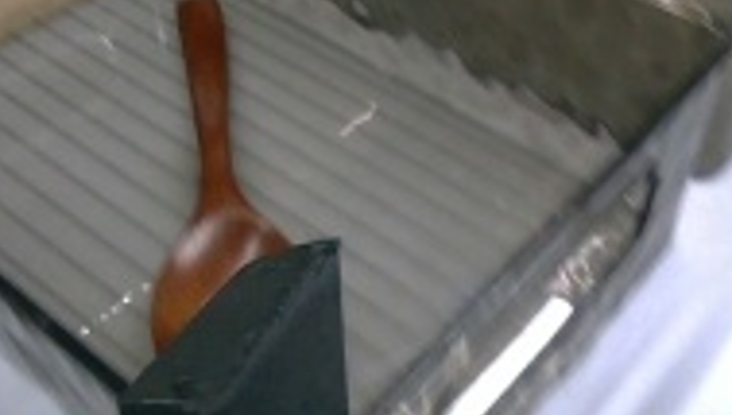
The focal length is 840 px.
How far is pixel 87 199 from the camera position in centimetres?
28.3

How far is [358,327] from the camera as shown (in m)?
0.239

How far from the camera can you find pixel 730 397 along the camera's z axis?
0.693 feet

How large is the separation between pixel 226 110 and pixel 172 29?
0.204 feet

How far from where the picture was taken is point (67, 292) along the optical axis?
259 mm

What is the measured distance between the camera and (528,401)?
20.3cm

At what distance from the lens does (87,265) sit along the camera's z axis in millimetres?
265

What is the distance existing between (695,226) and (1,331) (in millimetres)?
189

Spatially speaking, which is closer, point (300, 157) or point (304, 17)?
point (300, 157)

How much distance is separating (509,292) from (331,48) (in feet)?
0.620

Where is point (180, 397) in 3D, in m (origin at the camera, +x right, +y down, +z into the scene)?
(-0.015, 0.015, 0.072)

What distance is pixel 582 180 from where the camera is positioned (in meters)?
0.266

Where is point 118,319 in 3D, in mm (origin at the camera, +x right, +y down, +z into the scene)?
(-67, 32, 251)

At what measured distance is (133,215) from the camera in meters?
0.276

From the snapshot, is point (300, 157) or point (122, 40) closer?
point (300, 157)

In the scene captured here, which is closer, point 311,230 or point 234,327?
point 234,327

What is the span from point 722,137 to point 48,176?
0.703ft

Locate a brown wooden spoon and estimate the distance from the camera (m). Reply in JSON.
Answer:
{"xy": [211, 219], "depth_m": 0.252}
